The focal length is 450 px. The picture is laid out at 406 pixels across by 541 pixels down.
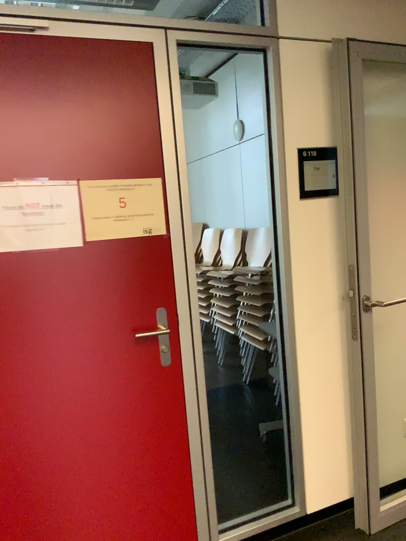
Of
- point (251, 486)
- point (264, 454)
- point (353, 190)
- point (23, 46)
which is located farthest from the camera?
point (264, 454)

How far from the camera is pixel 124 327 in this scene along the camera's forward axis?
1.65 m

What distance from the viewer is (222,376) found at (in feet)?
11.9

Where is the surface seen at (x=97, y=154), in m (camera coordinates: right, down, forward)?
(-0.37, -0.39, 1.57)

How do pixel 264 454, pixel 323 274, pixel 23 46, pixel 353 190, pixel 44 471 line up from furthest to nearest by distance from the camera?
pixel 264 454, pixel 323 274, pixel 353 190, pixel 44 471, pixel 23 46

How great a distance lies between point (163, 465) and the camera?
175cm

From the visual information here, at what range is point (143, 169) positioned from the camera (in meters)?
1.64

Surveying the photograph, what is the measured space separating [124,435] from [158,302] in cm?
51

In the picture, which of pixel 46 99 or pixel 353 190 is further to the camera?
pixel 353 190

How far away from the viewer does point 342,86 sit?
69.7 inches

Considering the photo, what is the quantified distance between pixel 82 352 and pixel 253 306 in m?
2.08

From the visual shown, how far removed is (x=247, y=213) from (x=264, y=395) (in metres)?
1.62

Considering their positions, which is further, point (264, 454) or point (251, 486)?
point (264, 454)

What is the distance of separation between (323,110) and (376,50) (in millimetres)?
301

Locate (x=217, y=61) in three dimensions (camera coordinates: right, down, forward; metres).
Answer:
(0.15, -1.92, 4.24)

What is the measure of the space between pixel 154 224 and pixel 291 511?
1.47m

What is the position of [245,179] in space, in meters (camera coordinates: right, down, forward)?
(0.39, -0.77, 4.09)

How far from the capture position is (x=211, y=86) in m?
3.98

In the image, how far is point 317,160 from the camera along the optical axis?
6.18 feet

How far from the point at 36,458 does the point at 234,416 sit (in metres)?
1.92

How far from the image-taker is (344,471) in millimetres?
2119

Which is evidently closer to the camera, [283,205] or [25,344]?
[25,344]

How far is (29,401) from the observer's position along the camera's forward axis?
1.54m
